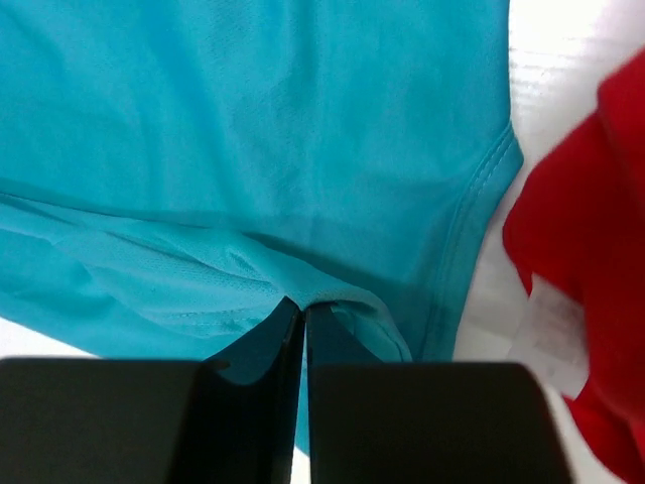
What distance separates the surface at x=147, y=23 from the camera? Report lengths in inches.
7.4 inches
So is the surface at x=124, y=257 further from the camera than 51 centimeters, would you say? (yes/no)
No
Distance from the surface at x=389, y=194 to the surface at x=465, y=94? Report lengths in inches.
1.9 inches
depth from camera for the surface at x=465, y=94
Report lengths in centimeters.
15.4 centimeters
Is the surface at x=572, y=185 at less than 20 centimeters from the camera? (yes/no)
Yes
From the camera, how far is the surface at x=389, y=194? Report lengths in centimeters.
17.2 centimeters
